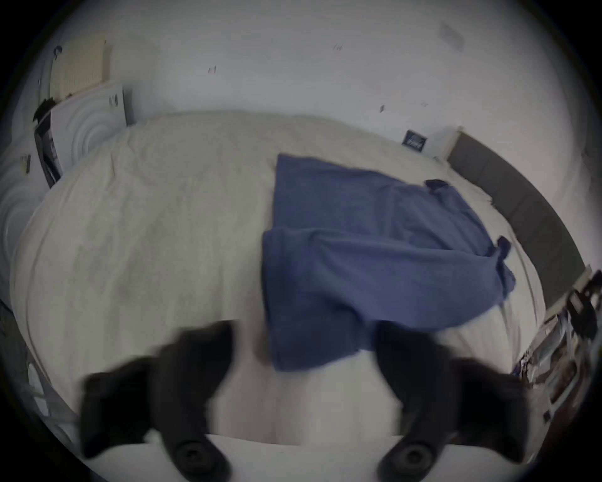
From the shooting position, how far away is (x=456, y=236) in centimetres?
30.9

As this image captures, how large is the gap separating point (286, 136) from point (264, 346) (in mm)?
471

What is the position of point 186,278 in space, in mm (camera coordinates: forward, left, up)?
(147, 110, -35)

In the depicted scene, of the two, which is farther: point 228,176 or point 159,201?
point 228,176

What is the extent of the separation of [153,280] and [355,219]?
0.257 meters

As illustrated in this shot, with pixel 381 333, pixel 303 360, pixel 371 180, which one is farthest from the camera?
pixel 371 180

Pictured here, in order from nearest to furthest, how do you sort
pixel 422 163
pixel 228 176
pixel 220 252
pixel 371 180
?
pixel 220 252, pixel 228 176, pixel 371 180, pixel 422 163

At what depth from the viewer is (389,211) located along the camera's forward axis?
285 millimetres

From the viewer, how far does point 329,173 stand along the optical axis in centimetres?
31.8

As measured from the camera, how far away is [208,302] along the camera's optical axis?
0.139m

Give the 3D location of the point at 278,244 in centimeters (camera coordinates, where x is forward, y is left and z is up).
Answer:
(19.2, 2.5, -0.3)

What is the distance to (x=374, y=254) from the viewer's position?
206 millimetres

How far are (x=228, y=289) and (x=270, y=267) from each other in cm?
4.6

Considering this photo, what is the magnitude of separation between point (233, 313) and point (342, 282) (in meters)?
0.109

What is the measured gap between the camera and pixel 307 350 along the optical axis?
0.128 m

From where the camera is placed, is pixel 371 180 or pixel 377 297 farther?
pixel 371 180

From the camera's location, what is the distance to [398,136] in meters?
0.893

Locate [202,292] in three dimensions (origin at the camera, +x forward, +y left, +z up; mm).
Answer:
(143, 90, -47)

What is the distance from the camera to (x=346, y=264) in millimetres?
190

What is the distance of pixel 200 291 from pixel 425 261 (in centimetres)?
28.5

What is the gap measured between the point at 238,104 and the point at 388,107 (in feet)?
2.797

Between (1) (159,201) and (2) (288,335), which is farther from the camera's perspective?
(1) (159,201)

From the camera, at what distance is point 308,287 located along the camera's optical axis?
0.542 feet
